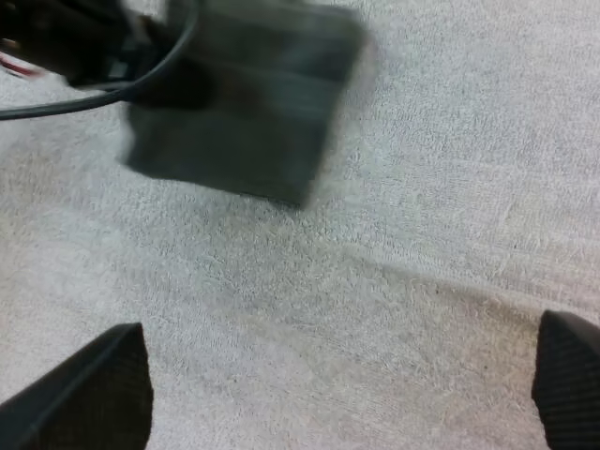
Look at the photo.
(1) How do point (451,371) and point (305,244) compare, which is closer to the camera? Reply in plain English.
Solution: That would be point (451,371).
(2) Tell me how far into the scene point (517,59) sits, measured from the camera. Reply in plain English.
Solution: Close to 37.2 cm.
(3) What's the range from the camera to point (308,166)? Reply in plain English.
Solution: It's about 41.4 cm away.
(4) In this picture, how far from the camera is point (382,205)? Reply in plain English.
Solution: 38.6 cm, roughly.
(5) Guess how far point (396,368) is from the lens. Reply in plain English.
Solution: Roughly 35.9 cm.
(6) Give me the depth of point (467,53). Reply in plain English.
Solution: Looks like 38.6 cm.
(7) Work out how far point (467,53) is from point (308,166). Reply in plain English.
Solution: Around 13.1 cm.
